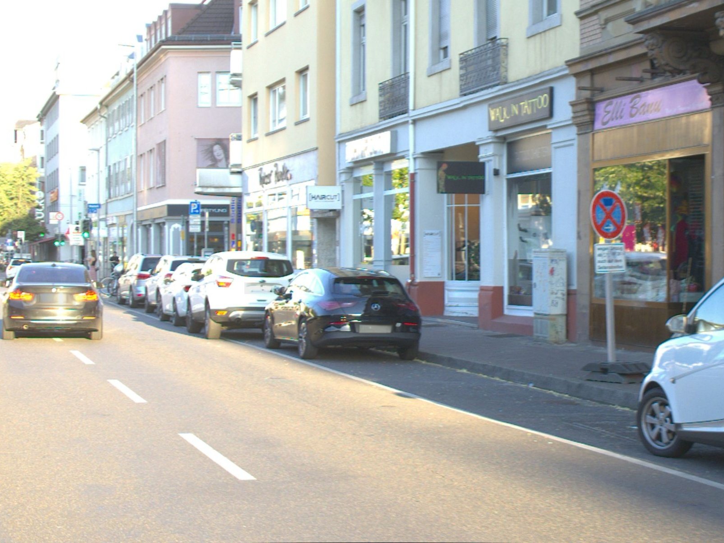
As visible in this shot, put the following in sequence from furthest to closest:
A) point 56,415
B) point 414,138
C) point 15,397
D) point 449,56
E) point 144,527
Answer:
point 414,138 → point 449,56 → point 15,397 → point 56,415 → point 144,527

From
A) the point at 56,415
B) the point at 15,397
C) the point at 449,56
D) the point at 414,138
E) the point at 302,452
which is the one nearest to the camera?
the point at 302,452

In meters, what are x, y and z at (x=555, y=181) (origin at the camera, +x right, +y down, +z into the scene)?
(3.83, -1.78, 30.64)

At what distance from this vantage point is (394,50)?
36358mm

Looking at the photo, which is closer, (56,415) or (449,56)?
(56,415)

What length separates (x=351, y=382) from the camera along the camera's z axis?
1977cm

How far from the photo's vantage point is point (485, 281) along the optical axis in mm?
32877

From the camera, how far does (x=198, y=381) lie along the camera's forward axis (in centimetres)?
1935

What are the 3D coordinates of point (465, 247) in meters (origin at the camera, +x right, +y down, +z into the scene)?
(2.24, -0.51, 33.48)

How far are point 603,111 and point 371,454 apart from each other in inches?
497

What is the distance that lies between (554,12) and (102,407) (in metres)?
13.8

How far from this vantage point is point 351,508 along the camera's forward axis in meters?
9.70

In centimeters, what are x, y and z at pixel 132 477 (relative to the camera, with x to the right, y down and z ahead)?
(-161, 143, 1088)

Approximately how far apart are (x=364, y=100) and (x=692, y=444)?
2760cm

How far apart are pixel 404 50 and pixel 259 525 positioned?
27436 millimetres

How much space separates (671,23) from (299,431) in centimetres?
827

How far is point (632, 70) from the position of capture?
76.2 ft

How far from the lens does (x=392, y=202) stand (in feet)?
121

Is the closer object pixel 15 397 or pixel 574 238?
pixel 15 397

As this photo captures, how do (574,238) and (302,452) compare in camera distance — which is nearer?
(302,452)

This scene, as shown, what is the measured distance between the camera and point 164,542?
331 inches

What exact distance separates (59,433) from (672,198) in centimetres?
1399

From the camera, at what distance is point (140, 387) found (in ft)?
59.8
